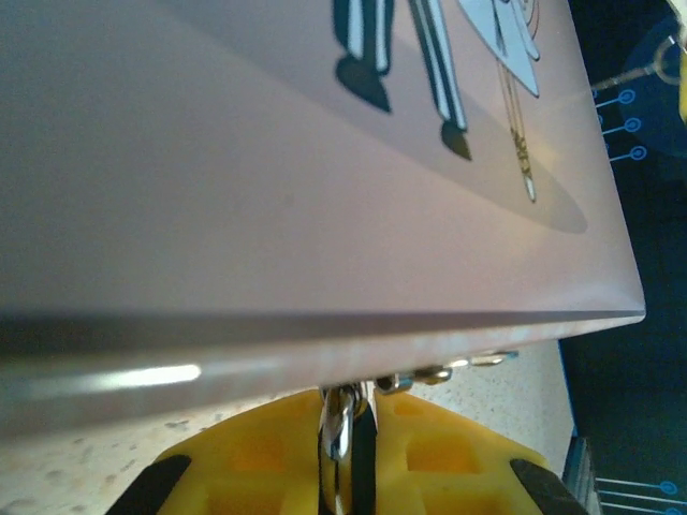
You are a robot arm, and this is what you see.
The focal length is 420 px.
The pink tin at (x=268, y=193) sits 3.9 cm from the camera.
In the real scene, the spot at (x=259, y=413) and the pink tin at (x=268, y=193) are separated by 5.1 cm, point to point.
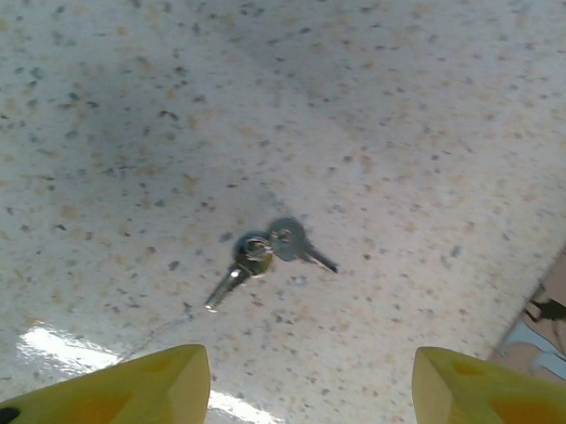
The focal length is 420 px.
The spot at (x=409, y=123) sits 15.1 cm from the camera.
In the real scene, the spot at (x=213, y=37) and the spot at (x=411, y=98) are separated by 7.1 cm, point to point.
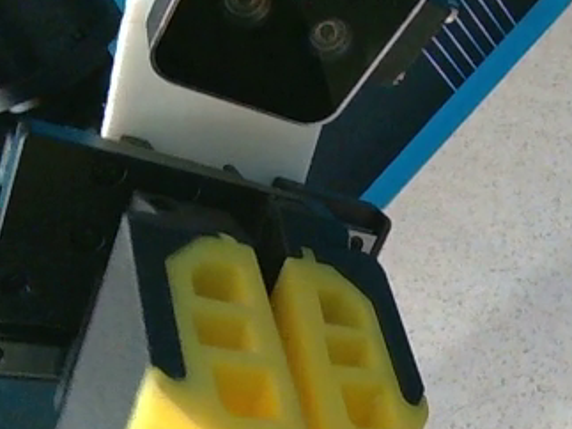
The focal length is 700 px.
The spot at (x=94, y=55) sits 20.5 cm from the camera.
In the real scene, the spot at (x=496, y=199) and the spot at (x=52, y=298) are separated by 53.8 cm, point to point.
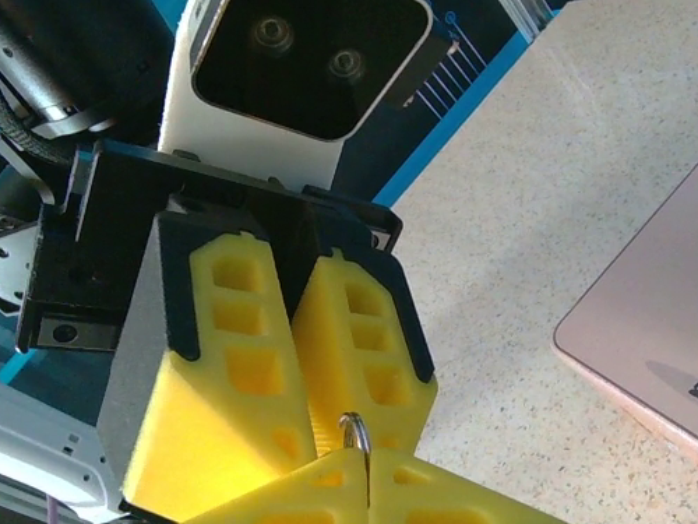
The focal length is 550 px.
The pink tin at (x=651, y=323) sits 29.5 cm from the camera.
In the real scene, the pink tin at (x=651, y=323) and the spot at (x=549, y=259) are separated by 21.0 cm, point to point.
